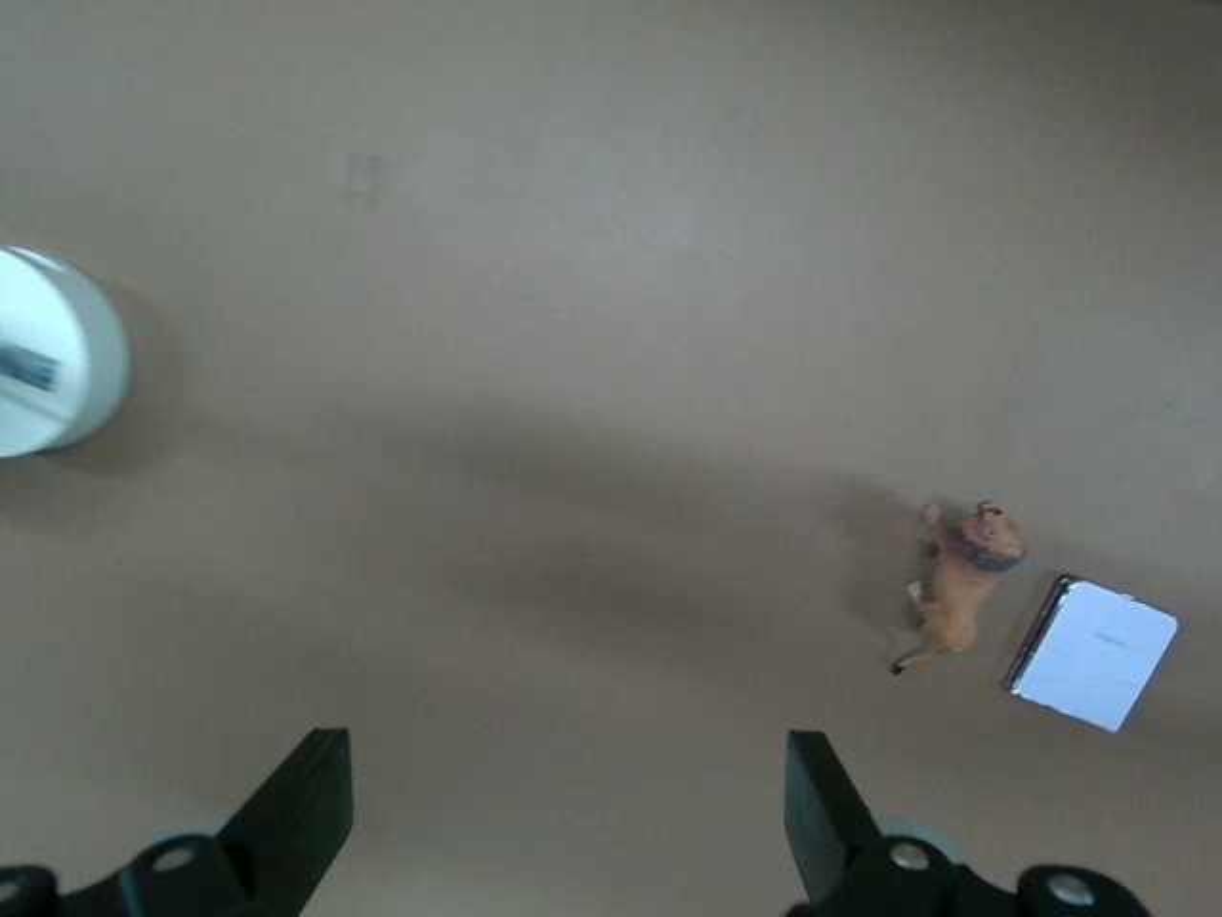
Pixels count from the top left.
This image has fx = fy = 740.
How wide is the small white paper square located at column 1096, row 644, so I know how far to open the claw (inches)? about 3.3in
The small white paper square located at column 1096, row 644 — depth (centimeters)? about 47.1cm
